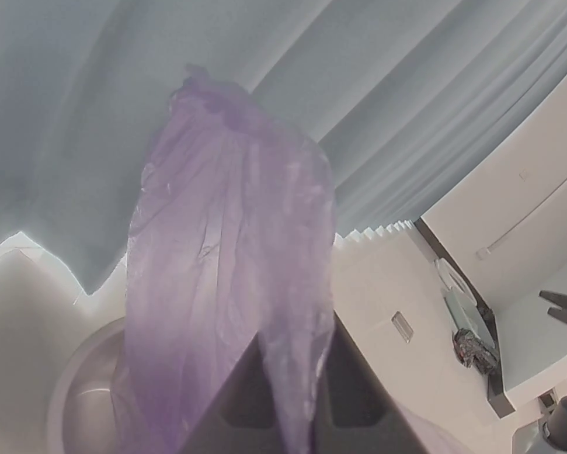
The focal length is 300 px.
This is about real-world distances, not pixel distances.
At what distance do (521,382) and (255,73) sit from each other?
5.800 ft

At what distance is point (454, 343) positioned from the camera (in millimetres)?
1411

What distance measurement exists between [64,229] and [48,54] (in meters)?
0.218

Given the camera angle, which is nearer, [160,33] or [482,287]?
[160,33]

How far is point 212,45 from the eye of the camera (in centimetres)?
20.7

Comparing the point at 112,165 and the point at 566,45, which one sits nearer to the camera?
the point at 112,165

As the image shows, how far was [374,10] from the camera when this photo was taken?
285 millimetres

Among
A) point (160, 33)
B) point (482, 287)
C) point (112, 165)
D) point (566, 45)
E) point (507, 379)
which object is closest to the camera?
point (160, 33)

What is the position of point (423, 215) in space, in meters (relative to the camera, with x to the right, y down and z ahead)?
(1.111, -0.060, 2.286)

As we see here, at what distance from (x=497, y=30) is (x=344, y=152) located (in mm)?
382

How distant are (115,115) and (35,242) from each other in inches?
11.21

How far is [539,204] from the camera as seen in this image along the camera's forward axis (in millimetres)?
1848

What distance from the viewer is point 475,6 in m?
0.373

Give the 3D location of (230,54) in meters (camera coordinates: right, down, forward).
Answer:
(-0.043, -0.134, 0.210)

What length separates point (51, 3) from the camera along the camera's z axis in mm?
140

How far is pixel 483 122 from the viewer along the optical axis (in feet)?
3.362

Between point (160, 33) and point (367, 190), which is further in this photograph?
point (367, 190)

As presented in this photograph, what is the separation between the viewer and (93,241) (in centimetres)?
33.5

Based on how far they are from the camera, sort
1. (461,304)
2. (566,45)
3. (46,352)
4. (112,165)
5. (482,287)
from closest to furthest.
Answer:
1. (112,165)
2. (46,352)
3. (566,45)
4. (461,304)
5. (482,287)

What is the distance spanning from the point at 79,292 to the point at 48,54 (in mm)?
399

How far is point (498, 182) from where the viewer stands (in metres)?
1.973

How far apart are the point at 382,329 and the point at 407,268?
65.2 centimetres

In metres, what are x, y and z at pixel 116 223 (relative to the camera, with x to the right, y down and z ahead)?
(-0.184, 0.003, 0.315)
